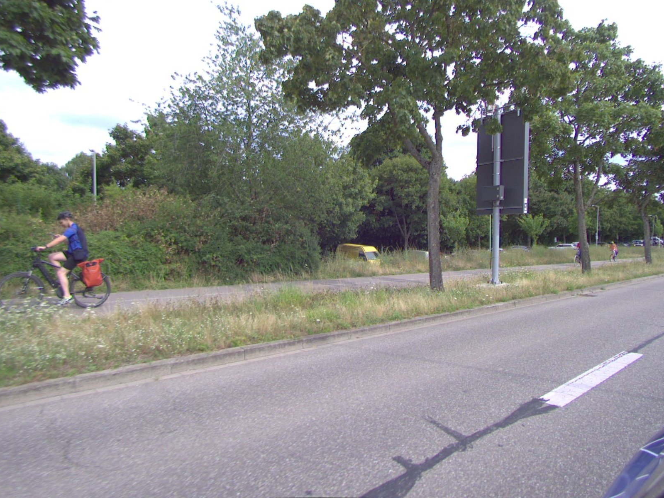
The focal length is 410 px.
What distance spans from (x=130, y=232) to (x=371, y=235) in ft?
117

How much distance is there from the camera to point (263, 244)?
14656 mm

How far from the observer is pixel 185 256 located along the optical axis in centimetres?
1236

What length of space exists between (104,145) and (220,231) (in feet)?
48.0

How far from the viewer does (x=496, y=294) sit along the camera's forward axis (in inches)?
424

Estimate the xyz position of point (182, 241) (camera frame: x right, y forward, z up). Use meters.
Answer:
(-4.54, 12.38, 0.22)

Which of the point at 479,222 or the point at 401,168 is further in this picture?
the point at 479,222

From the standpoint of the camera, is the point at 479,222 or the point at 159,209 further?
the point at 479,222

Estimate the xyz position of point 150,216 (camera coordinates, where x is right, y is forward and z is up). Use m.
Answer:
(-5.49, 12.35, 0.96)

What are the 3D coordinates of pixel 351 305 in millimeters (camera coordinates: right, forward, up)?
(353, 7765, -1024)

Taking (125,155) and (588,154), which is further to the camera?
(125,155)

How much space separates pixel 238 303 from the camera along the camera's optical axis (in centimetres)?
787

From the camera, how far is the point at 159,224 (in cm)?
1227

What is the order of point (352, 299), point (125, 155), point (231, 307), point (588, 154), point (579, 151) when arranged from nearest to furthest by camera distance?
point (231, 307)
point (352, 299)
point (579, 151)
point (588, 154)
point (125, 155)

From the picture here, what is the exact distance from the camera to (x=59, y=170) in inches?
3055

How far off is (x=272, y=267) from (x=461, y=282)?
6.29 metres

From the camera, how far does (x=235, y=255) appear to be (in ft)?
44.8

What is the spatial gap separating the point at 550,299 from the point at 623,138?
15269 millimetres

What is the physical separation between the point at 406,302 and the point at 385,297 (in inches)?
19.4

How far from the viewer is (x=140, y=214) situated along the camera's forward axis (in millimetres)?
12816

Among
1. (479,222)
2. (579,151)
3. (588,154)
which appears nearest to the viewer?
(579,151)

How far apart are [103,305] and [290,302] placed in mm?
3794

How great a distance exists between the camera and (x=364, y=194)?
3346 centimetres
